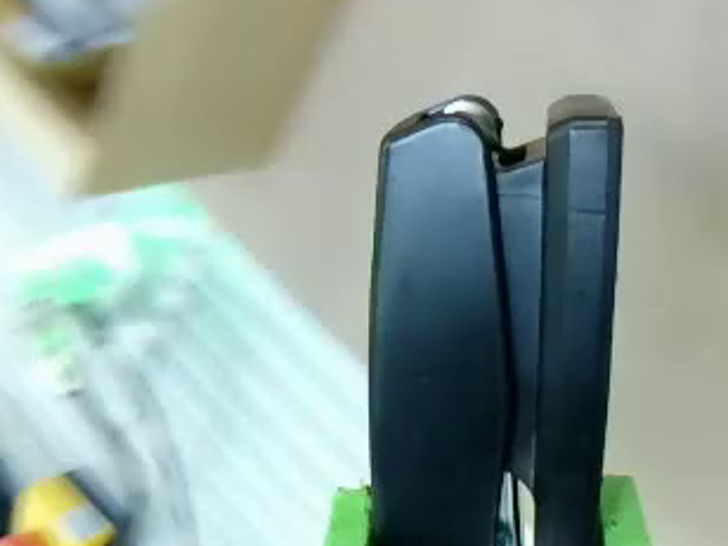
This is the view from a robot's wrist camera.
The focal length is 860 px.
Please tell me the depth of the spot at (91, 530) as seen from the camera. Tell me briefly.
Estimated at 646 millimetres.
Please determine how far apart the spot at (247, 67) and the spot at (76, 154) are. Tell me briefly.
Around 60 millimetres, point to point.
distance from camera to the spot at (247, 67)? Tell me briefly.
269 millimetres, roughly.
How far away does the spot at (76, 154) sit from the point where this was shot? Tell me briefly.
Somewhere near 251 millimetres.
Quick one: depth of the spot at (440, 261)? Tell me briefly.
Around 114 millimetres.
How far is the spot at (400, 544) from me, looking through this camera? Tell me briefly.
126 millimetres or so.
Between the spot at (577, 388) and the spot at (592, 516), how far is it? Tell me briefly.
The distance is about 20 millimetres.
